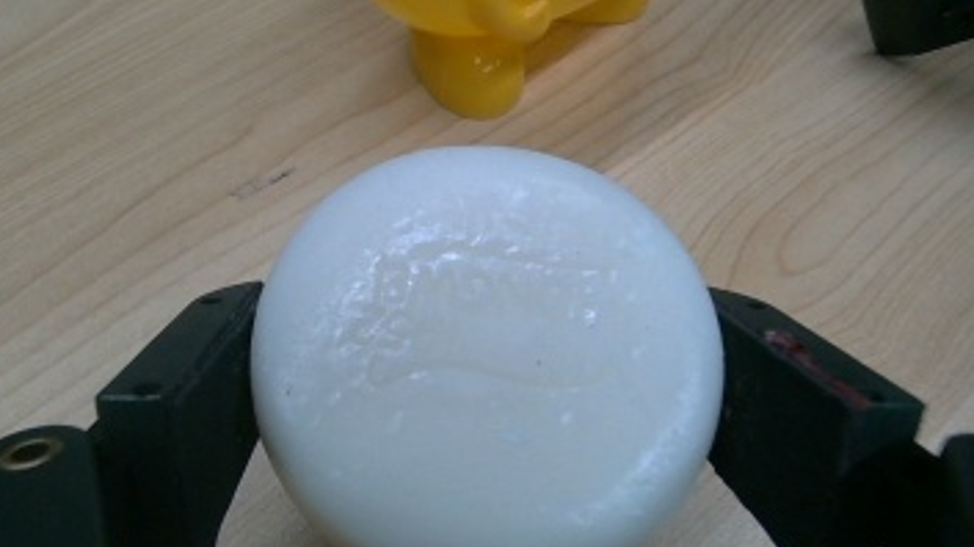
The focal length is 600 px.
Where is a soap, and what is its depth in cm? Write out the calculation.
Pixel: (489, 349)
Opposite edges: (252, 374), (721, 374)
Apparent span = 721 - 252 = 469 px
Actual span ≈ 6.0 cm
Depth = focal length * actual span / apparent span = 600 * 6.0 / 469 = 7.7 cm
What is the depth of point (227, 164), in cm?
17.0
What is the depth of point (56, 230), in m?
0.16
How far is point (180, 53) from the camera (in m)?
0.19
